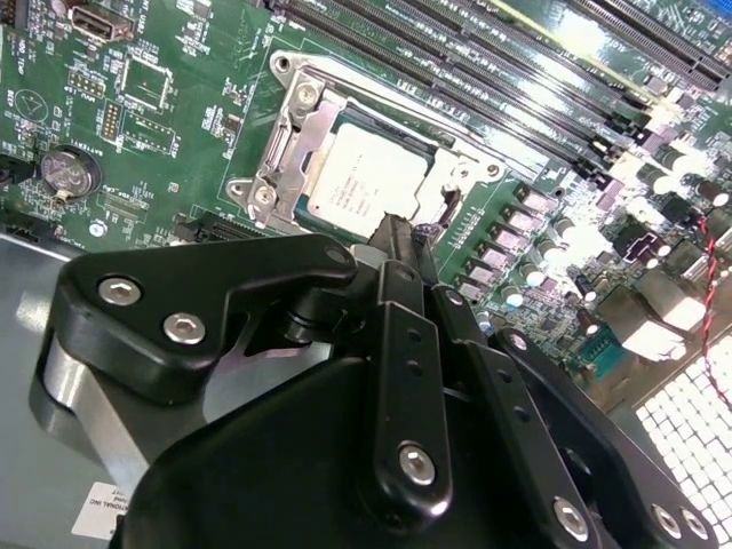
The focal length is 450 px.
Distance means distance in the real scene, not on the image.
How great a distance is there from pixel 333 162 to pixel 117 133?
90 mm

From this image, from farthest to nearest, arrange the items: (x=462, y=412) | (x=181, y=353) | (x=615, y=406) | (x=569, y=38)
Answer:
(x=615, y=406)
(x=569, y=38)
(x=462, y=412)
(x=181, y=353)

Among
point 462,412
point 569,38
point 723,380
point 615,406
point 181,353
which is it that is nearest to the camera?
point 181,353

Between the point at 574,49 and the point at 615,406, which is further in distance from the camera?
the point at 615,406

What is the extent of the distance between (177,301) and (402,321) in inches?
1.73

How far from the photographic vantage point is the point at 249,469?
61 millimetres

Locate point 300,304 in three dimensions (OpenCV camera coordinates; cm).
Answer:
(-1.5, 0.8, 10.6)

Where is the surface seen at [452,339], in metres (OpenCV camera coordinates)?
(0.021, 0.016, 0.106)

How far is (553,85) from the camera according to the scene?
0.170m

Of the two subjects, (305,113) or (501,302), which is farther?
(501,302)

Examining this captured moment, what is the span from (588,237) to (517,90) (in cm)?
7.8

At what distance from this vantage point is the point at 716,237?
193mm

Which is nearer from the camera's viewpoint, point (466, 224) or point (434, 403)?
point (434, 403)

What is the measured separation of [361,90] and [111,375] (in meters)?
0.138

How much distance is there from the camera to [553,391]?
0.103 meters

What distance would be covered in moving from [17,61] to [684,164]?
26.3cm

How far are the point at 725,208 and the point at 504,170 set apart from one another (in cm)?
9.8

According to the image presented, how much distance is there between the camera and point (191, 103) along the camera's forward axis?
17.7 centimetres

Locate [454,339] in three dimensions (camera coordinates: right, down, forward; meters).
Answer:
(0.021, 0.016, 0.106)

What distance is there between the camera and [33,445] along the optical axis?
0.473 feet

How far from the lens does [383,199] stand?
0.189m

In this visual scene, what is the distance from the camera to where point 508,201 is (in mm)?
198

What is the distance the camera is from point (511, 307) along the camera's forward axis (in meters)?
0.230
